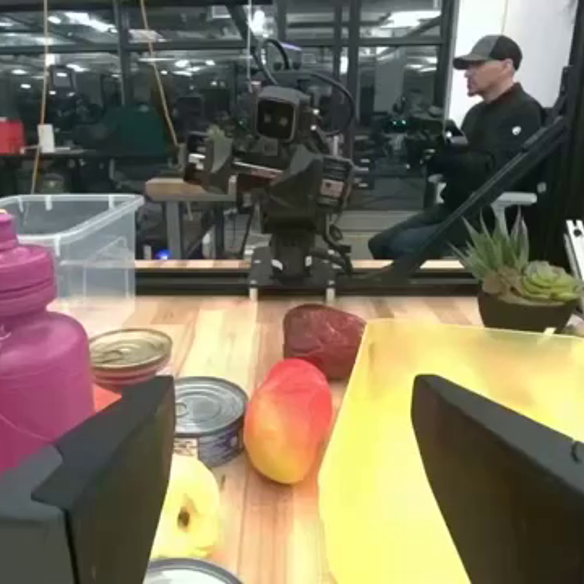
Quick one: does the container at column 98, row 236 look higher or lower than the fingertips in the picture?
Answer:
Higher.
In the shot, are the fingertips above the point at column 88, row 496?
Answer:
Yes.
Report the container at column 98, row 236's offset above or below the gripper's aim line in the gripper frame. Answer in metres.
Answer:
0.064 metres down.
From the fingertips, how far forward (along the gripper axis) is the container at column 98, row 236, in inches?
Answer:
16.0 inches.
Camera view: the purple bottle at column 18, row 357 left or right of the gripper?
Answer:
Left.
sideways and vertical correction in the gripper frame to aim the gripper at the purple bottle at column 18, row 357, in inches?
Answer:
5.0 inches left, 2.4 inches down.
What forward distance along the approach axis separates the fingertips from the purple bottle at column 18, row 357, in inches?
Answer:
5.2 inches.
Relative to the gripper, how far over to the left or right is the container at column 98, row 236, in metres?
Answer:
0.165 metres left.
